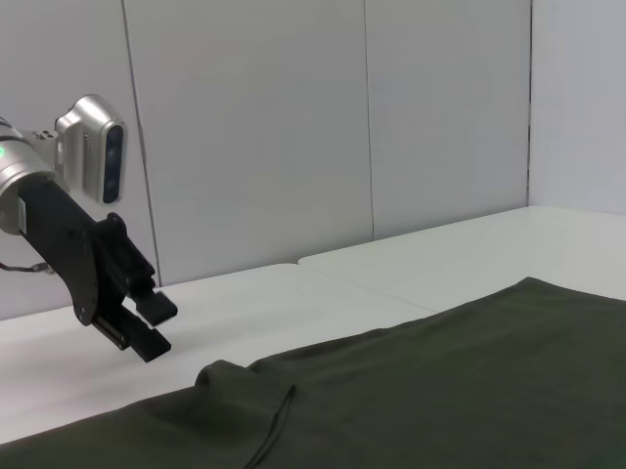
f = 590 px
For the point at (94, 51) versus the point at (241, 271), closer to the camera is the point at (94, 51).
The point at (426, 163) has a depth from the camera of 111.1 cm.
From the point at (418, 390) to the point at (203, 192) it is 50.2 cm.
The point at (114, 438) appears at a camera distance of 43.9 cm.
The z-distance from the camera to the point at (418, 390) is 49.2 cm.
By my estimate, the point at (203, 192) is 88.0 cm from the camera.
The range from the camera to the point at (492, 432) is 42.2 cm.
As the crow flies, the point at (492, 432) to the point at (426, 163) is 74.6 cm.
